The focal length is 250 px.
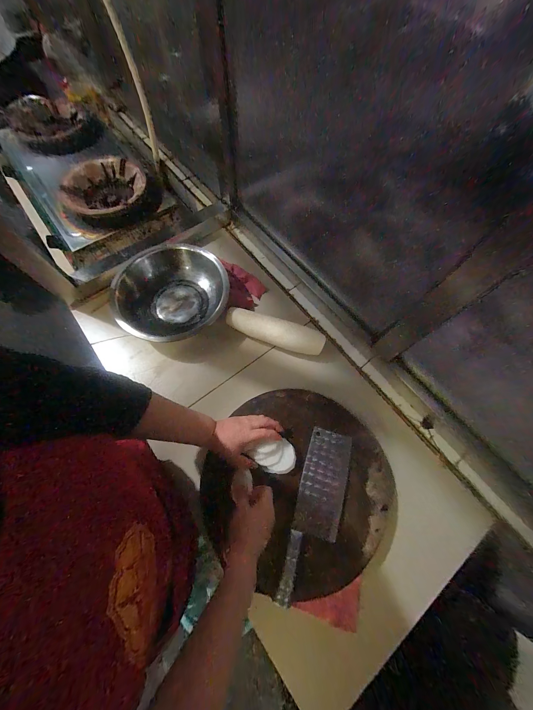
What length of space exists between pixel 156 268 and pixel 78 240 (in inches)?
10.68

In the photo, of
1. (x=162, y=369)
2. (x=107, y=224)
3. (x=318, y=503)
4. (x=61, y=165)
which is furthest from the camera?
(x=61, y=165)

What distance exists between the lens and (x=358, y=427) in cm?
53.9

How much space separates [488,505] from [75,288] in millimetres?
1102

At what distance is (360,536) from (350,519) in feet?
0.10

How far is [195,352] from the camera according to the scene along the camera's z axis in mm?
634

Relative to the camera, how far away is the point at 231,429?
48.2cm

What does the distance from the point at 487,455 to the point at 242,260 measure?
2.547ft

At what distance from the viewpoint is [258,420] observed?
1.634 ft

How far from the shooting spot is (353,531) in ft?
1.55

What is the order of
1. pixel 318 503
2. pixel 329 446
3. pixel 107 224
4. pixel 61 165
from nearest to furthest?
pixel 318 503 → pixel 329 446 → pixel 107 224 → pixel 61 165

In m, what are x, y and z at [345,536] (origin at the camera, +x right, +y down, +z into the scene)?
(0.153, 0.350, 0.471)

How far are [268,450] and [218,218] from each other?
696mm

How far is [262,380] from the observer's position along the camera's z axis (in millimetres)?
624

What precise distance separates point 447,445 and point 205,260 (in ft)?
2.48

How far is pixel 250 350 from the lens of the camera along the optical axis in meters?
0.63

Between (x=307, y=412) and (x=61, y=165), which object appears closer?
(x=307, y=412)

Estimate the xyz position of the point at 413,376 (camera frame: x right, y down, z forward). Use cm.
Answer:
(35.9, 5.3, 59.7)

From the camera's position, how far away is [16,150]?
2.856 ft

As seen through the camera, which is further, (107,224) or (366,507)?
(107,224)

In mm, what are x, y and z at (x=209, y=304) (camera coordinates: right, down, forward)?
(-158, -142, 682)

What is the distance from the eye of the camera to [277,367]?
0.63 meters
